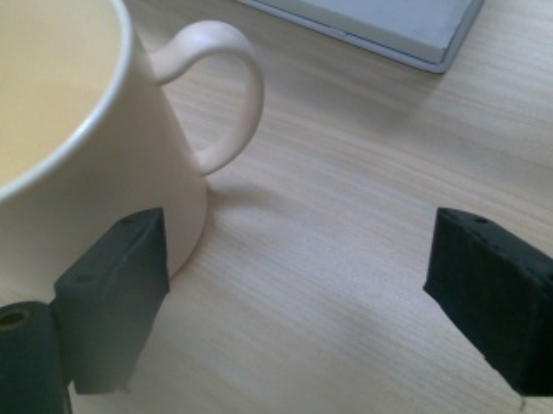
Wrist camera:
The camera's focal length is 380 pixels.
### So how far away from us is the point at (51,186) in this picture?
Approximately 76 millimeters

### Work out how far the point at (134,137) is from the camera's viewpoint.
Approximately 90 millimeters

### What's the length of the vector from the point at (281,123) to the point at (134,137)?
Approximately 105 millimeters

### Does the point at (283,191) or the point at (357,317) sit farther from the camera?
The point at (283,191)

### depth from camera for the point at (262,276)
Approximately 155 millimeters

